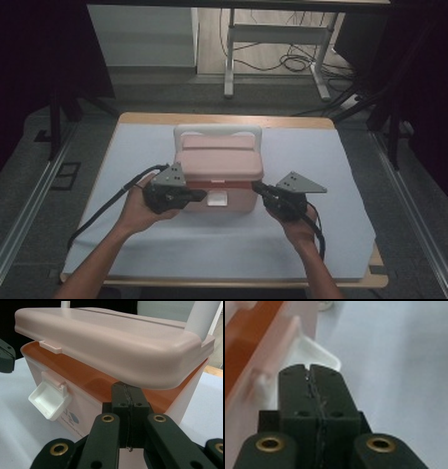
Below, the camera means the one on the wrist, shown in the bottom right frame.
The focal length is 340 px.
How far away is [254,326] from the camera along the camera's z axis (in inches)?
5.18

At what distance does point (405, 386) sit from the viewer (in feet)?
0.97

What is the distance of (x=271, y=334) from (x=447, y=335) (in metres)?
0.24

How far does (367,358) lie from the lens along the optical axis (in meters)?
0.31

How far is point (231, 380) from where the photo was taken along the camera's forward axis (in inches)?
4.69

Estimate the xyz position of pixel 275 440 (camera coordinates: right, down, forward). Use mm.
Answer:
(-14, 12, 73)

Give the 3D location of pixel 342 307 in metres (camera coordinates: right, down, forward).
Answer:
(0.005, -0.078, 0.347)

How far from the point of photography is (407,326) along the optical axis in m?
0.34

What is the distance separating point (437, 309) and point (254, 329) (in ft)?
0.88

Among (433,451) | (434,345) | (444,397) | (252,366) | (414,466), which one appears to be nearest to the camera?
(414,466)

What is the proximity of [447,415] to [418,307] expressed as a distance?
0.13 meters

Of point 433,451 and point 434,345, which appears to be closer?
point 433,451

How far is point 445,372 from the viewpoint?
0.31 meters

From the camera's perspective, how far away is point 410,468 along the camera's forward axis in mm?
67

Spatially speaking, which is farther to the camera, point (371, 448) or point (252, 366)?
point (252, 366)

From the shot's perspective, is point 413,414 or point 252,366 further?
point 413,414

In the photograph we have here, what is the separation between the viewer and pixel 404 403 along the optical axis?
0.933 feet

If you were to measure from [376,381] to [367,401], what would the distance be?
0.077ft

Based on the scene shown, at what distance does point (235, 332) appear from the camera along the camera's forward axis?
4.74 inches

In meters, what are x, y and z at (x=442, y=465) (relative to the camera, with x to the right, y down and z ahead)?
(0.076, 0.059, 0.255)

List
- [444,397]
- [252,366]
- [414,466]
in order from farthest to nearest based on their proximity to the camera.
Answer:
[444,397] > [252,366] > [414,466]

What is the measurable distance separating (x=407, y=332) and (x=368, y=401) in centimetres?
9.3
